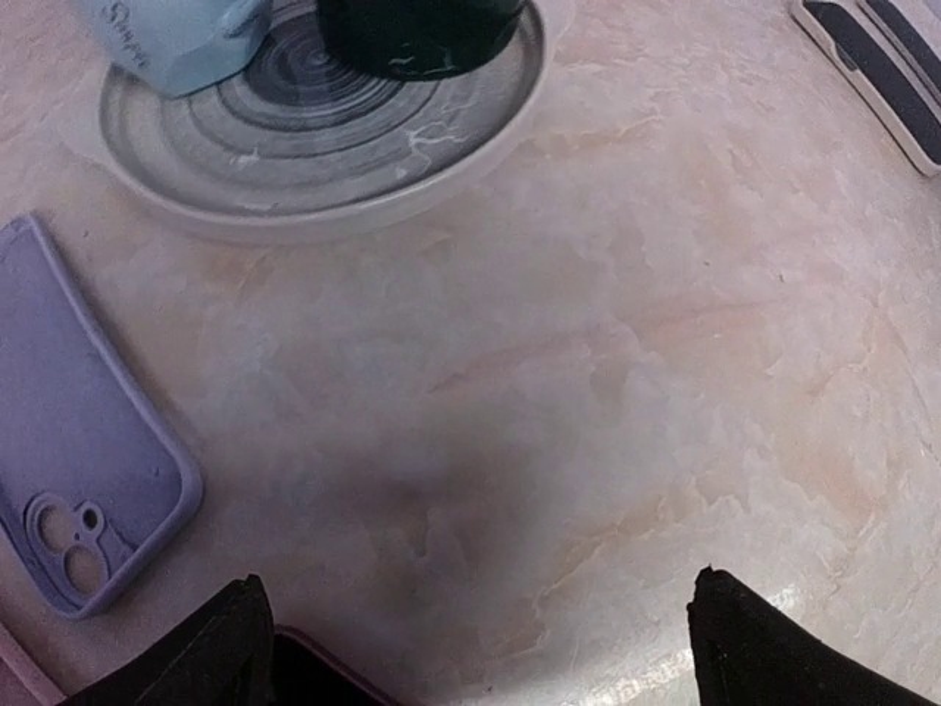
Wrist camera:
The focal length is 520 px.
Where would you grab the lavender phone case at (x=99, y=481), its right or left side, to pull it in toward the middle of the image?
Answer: Right
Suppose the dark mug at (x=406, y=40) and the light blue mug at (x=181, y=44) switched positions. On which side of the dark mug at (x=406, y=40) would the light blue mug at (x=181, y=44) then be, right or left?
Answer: Right
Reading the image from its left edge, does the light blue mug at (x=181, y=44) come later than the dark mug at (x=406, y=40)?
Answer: No
